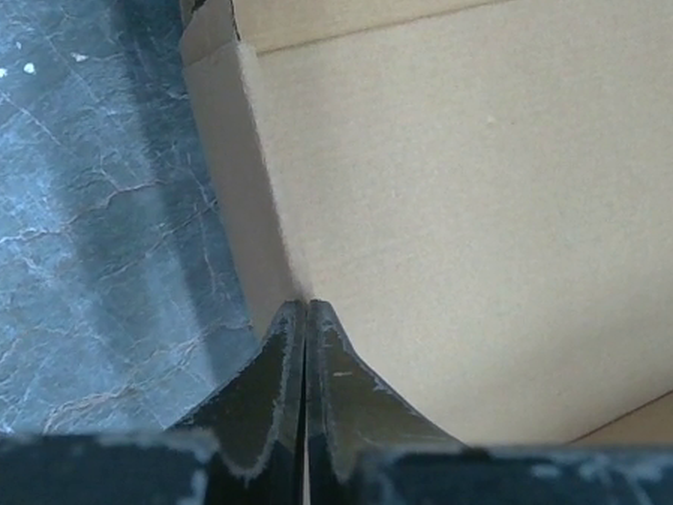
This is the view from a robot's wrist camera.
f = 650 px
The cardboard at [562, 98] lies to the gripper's right.
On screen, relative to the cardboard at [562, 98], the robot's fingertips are lower.
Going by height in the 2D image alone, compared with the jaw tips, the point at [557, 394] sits lower.
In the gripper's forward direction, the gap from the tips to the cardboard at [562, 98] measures 0.108 meters.
